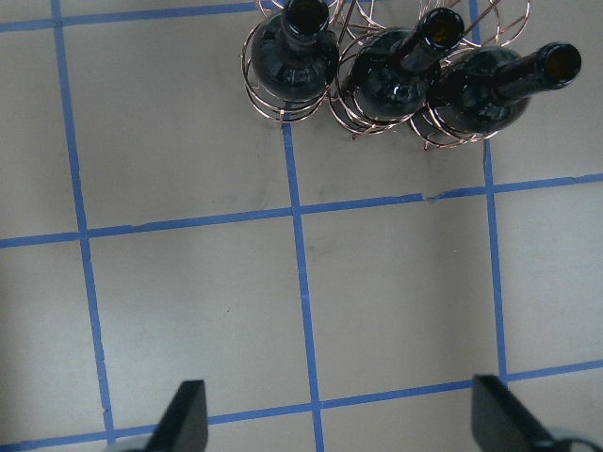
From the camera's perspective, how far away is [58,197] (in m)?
0.49

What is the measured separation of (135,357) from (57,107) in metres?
0.30

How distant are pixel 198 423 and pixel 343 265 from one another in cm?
39.6

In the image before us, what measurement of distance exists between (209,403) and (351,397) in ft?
0.56

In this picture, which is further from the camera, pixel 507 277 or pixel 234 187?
pixel 507 277

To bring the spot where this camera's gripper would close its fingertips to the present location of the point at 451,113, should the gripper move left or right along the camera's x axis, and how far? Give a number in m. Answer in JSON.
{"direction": "right", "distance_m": 0.114}

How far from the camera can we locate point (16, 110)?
1.580ft

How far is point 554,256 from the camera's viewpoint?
544 mm

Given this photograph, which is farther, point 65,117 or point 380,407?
point 380,407

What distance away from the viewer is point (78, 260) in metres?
0.50

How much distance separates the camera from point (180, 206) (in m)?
0.50

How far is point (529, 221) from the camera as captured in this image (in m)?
0.54

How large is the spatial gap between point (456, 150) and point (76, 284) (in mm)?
472

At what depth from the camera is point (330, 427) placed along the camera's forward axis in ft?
1.75

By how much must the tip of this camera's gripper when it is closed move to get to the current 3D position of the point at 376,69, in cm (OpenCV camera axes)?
(4.4, -18.2, 18.5)

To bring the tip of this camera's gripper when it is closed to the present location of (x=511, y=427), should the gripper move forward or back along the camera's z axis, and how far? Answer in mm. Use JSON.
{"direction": "back", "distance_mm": 43}

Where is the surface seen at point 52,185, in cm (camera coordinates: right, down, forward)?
(-28.7, -4.2, 48.9)

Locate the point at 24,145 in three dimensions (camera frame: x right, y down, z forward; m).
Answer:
(-0.316, -0.087, 0.484)

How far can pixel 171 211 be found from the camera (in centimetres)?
50.2

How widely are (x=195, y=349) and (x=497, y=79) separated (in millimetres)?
421

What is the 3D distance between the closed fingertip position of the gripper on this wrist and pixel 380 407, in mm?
420

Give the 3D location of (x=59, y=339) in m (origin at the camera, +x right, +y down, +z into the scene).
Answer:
(-0.285, 0.134, 0.500)

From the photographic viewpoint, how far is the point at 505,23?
1.718 feet

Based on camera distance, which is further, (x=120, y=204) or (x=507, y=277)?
(x=507, y=277)

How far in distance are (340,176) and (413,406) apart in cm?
29.8
